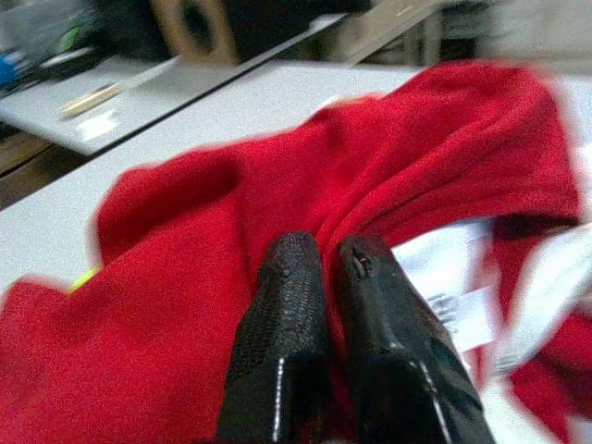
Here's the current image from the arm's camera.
the spot at column 433, row 273 observed depth ... 0.111 m
farther from camera (the spot at column 346, row 167 vs the spot at column 205, row 106) ... the spot at column 205, row 106
nearer of the spot at column 268, row 253 and the spot at column 402, row 247 ... the spot at column 268, row 253
the spot at column 498, row 209 depth value ... 0.115 m
the spot at column 86, row 360 z distance from camera ... 0.099 m
